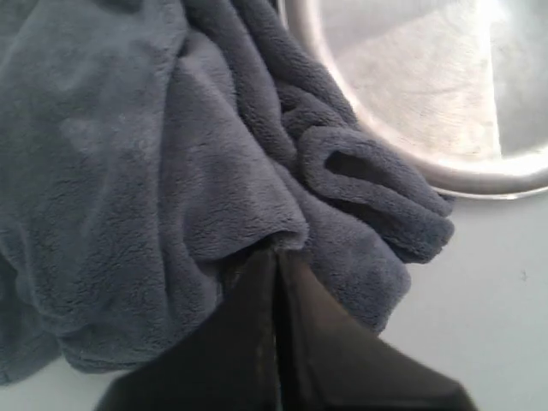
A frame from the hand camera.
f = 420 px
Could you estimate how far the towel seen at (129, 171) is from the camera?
around 19.1 cm
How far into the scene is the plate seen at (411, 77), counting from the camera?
around 27.1 cm
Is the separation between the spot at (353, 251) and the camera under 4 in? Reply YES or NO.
NO
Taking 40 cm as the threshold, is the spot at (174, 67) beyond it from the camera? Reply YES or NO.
NO
